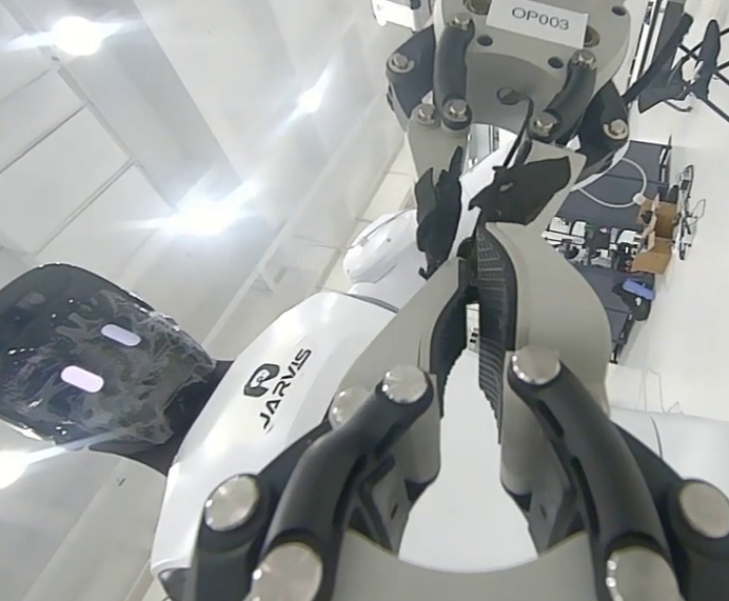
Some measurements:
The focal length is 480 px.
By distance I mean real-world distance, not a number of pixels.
As the crow flies, the point at (715, 276) to the point at (540, 49) is 3444 millimeters.
The point at (438, 333) and the point at (609, 448) sit about 41 millimeters from each other.
Looking at the point at (609, 448) and the point at (310, 411), the camera sits closer to the point at (609, 448).
When the point at (540, 49) and the point at (438, 333) are compared by distance to the camera, the closer is the point at (438, 333).
The depth of the point at (129, 354) is 565 millimeters.
